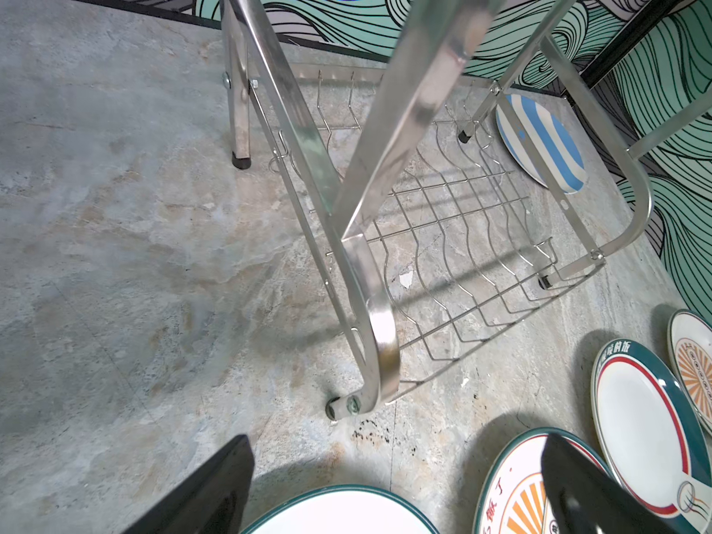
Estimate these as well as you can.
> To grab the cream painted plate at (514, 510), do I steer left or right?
Right.
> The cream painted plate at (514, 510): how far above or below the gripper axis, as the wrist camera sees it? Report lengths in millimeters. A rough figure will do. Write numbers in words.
Two hundred eight millimetres down.
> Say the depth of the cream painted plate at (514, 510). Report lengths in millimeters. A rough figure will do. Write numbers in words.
Two hundred sixty-seven millimetres.
